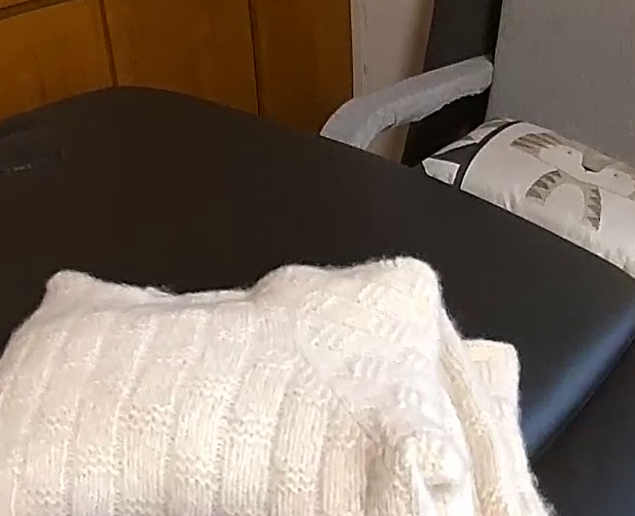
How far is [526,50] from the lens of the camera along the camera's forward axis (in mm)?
1045

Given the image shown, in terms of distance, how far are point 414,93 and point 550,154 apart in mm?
241

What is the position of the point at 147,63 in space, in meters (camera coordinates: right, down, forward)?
(-0.322, -0.402, 1.140)

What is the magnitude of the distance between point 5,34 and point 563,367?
3.151 feet

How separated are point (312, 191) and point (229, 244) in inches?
4.60

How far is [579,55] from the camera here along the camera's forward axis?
3.219 ft

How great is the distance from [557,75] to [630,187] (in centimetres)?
32.1

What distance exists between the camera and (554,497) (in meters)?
0.274

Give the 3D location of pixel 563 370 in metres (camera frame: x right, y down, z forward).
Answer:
(0.157, 0.063, 0.350)

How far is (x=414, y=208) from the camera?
0.528 metres

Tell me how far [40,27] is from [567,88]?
0.940 metres

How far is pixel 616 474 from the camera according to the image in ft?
0.939

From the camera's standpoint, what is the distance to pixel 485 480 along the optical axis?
216 mm

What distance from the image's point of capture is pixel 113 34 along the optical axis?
3.450 ft

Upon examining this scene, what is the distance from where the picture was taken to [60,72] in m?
0.987

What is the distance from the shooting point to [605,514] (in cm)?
26.4

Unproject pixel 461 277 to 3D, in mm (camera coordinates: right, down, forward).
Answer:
(107, 12, 435)
